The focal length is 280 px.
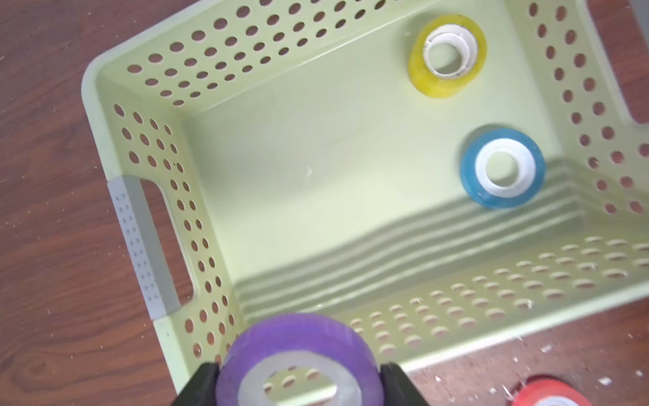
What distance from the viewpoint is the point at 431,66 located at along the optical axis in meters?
0.213

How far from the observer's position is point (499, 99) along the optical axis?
0.750ft

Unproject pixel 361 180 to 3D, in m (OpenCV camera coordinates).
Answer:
(0.029, -0.016, 0.232)

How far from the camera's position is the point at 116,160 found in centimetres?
15.4

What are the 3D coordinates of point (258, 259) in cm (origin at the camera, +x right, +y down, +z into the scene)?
(-5.6, 4.4, 23.2)

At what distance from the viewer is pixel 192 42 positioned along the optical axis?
0.560 ft

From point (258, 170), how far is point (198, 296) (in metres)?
0.102

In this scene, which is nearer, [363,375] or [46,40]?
[363,375]

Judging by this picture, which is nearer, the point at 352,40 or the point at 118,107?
the point at 118,107

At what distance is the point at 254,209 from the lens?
23.2 centimetres

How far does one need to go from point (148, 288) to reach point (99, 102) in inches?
4.16

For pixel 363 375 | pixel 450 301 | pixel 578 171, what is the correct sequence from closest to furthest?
pixel 363 375, pixel 450 301, pixel 578 171

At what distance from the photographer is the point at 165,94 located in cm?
20.1

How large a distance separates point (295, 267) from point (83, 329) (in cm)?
20.9

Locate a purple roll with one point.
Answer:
(297, 375)

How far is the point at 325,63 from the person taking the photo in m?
0.232

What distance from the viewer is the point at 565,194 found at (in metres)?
0.226

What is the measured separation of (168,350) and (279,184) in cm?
13.2
